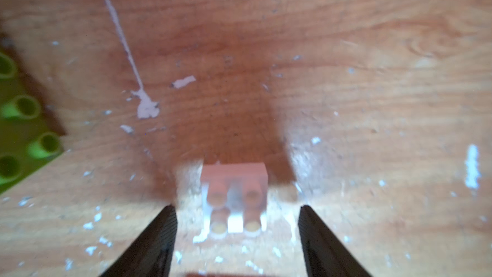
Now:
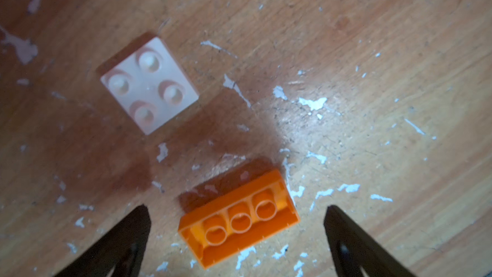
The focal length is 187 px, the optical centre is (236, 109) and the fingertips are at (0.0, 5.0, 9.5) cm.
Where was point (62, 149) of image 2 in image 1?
[120, 191]
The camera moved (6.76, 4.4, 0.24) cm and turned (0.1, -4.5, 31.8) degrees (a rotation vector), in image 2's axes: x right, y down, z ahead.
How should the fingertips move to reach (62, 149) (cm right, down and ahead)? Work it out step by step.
Match in image 1: (120, 191)
Lens distortion: small
Corrected for the turn = (120, 191) rotated by (-0.1, 4.5, -31.8) degrees = (196, 232)
Parallax in x = 196 - 62 = 134 px
Pixels from centre = 196 - 236 = -40 px
Depth = (focal length * move right - pixels from centre * move ahead) / parallax = (187 * 6.76 - (-40) * 0.24) / 134 = (1264.12 - (-9.6)) / 134 = 1273.72 / 134 = 9.5 cm
Right of the camera ≈ -8.9 cm
Down from the camera ≈ 1.9 cm
From the fingertips = (right, down, depth) - fingertips = (-8.9, 1.9, 9.5) - (0.0, 5.0, 9.5) = (-8.9, -3.1, 0.0) cm
If I closed now, would that point be between the fingertips? no
